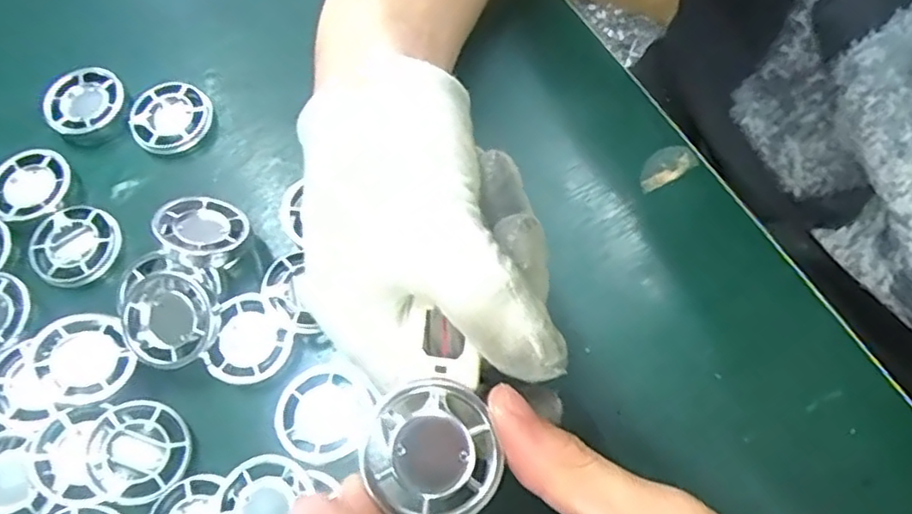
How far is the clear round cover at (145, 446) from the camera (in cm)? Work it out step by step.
Edge pixels: (86, 450), (192, 450)
Real size ≈ 4.2 cm
Size in the image = 192 - 86 = 106 px
Focal length ≈ 670 px
Distance = focal length × real size / size in the image = 670 × 4.2 / 106 = 26.5 cm
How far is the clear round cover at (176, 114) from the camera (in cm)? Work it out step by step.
Edge pixels: (128, 118), (213, 118)
Real size ≈ 4.3 cm
Size in the image = 213 - 128 = 85 px
Distance = focal length × real size / size in the image = 670 × 4.3 / 85 = 33.9 cm
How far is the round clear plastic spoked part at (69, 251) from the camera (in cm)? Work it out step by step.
Edge pixels: (28, 246), (122, 246)
Real size ≈ 4.4 cm
Size in the image = 122 - 28 = 94 px
Distance = focal length × real size / size in the image = 670 × 4.4 / 94 = 31.4 cm
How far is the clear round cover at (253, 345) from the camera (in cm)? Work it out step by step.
Edge pixels: (201, 355), (290, 354)
Real size ≈ 3.7 cm
Size in the image = √((290 - 201)² + (355 - 354)²) = 89 px
Distance = focal length × real size / size in the image = 670 × 3.7 / 89 = 27.9 cm
